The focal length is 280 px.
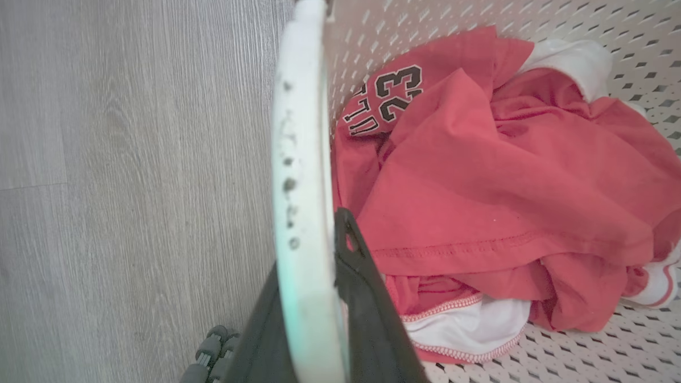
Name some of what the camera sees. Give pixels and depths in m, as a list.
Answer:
- laundry basket (624, 349): 0.169 m

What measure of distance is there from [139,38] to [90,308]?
35.8 centimetres

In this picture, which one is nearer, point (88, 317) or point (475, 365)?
point (475, 365)

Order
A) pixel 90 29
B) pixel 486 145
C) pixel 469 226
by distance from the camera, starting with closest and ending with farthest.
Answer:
1. pixel 486 145
2. pixel 469 226
3. pixel 90 29

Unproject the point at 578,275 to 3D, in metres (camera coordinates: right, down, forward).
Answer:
(0.142, 0.050, 0.165)

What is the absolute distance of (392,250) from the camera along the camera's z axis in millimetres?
155

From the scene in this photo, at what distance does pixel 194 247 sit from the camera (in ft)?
1.162

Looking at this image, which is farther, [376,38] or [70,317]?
[70,317]

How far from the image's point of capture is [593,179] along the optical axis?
16.9 centimetres

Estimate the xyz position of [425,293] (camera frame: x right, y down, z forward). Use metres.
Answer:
(0.051, 0.062, 0.171)

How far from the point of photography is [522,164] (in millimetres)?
134

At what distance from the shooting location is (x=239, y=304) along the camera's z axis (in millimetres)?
371

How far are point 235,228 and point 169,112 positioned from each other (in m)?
0.170

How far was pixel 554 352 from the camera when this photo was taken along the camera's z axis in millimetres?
174

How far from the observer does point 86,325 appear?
0.348 metres

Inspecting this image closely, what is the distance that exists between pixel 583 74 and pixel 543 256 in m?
0.125

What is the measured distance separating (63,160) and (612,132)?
1.840 ft

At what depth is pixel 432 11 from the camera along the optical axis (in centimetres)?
14.7
